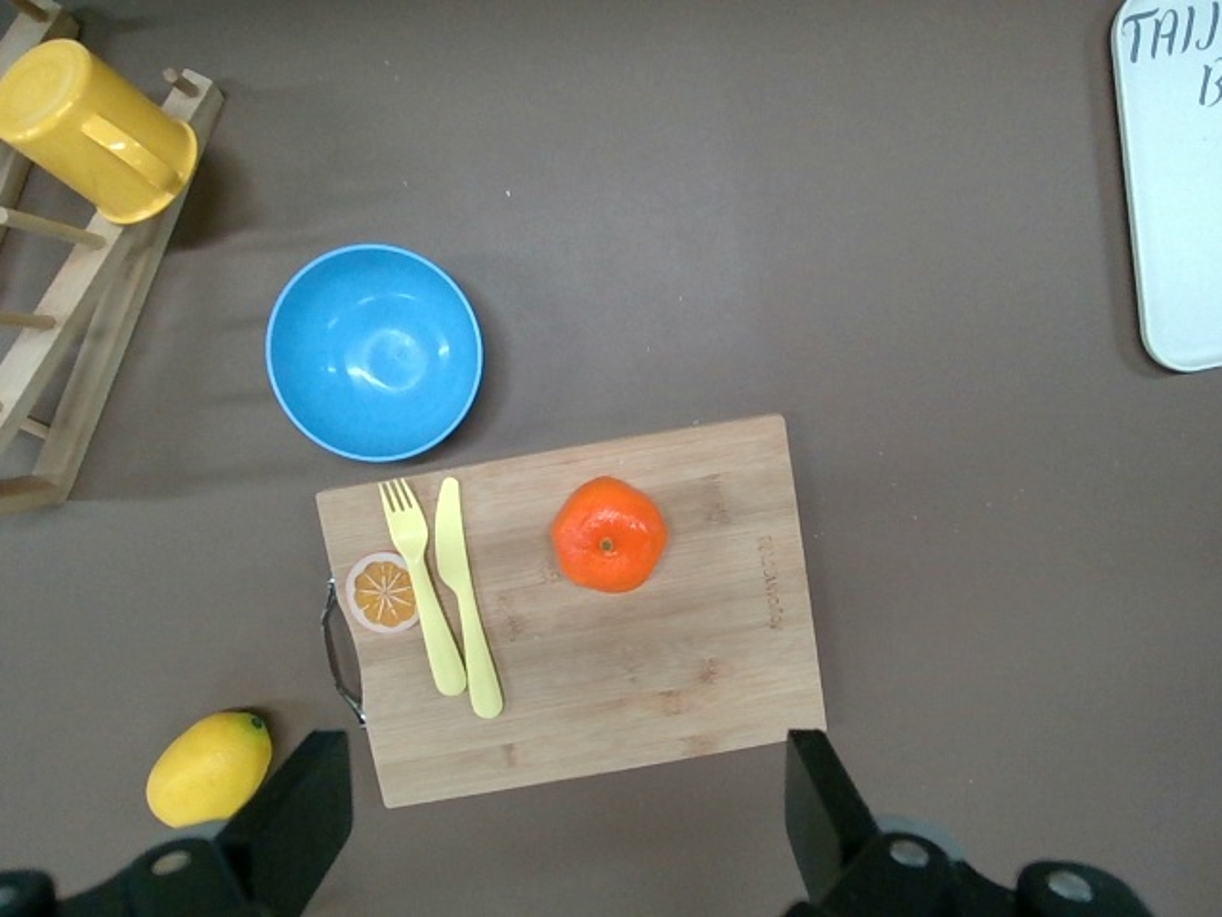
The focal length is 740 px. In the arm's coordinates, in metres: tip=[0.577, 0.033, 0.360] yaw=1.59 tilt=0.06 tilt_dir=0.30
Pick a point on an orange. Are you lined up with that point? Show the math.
Orange: at (608, 533)
Spot straight below the gripper: (593, 498)
Gap right in the image ≈ 0.009 m
Gap up in the image ≈ -0.021 m
Image right, in the arm's axes = (cos(yaw), sin(yaw)) = (cos(1.59), sin(1.59)) = (-0.019, 1.000)
Image up, in the arm's axes = (-sin(yaw), cos(yaw)) = (-1.000, -0.019)
Move = gap right × image right + gap up × image up = 0.009 × (-0.019, 1.000) + (-0.021) × (-1.000, -0.019) = (0.021, 0.009) m
Goal = tip + move = (0.577, 0.033) + (0.021, 0.009) = (0.598, 0.042) m
Length of the move = √(0.021² + 0.009²) = 0.023 m
Lined up (within 0.02 m)? 0.023 ≥ 0.02, so no
